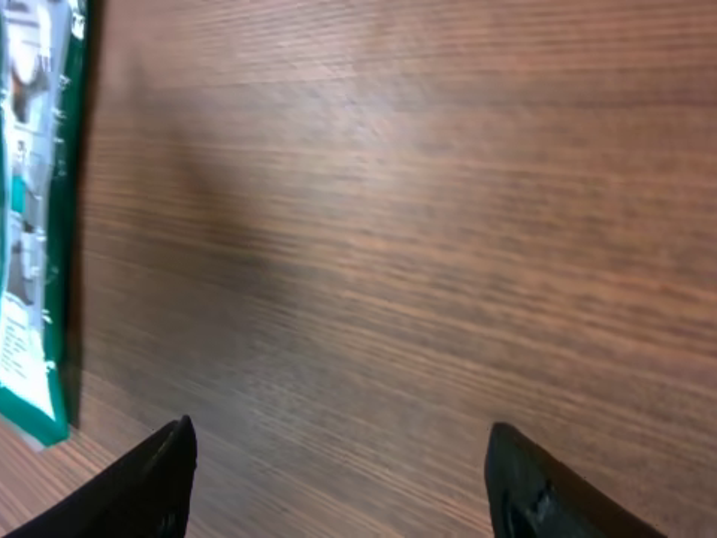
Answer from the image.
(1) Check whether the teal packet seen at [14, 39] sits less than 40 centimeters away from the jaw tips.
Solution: Yes
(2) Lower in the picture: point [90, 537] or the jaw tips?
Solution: Point [90, 537]
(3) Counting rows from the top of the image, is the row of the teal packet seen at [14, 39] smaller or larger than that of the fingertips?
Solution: Smaller
